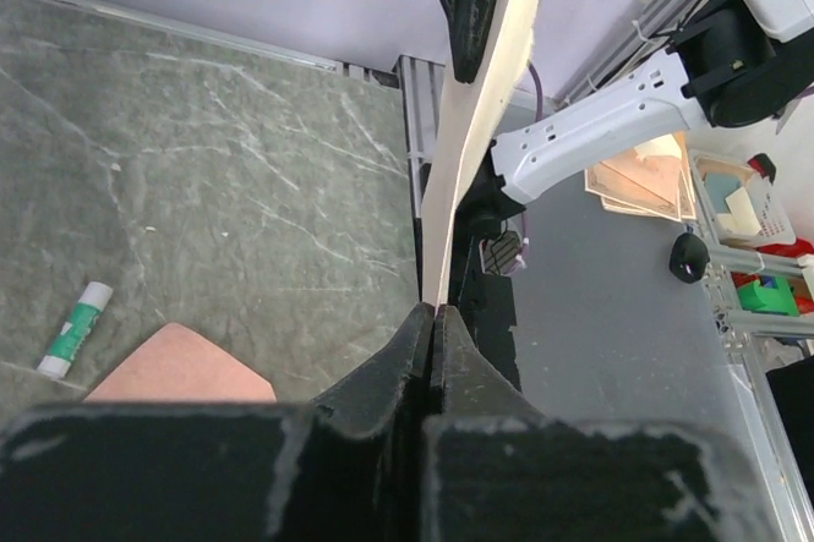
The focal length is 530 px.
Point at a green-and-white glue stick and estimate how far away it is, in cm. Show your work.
Pixel: (54, 365)
Edges: (47, 376), (104, 284)
Apparent size = sqrt((104 - 47)^2 + (376 - 284)^2) = 108 px
Physical size ≈ 8.4 cm
Distance = focal length * physical size / apparent size = 530 * 8.4 / 108 = 41.2 cm
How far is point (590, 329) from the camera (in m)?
0.709
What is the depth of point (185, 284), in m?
0.505
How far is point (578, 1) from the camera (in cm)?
72.8
